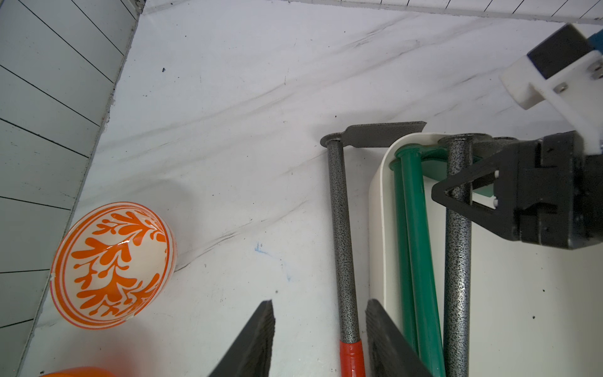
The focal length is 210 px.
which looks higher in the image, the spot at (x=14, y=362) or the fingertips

the fingertips

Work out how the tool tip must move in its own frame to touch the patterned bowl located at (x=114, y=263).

left: 22.5 cm, then down: 9.3 cm, then forward: 11.8 cm

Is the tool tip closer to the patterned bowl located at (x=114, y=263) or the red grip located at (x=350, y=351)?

the red grip

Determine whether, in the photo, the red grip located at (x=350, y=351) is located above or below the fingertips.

below

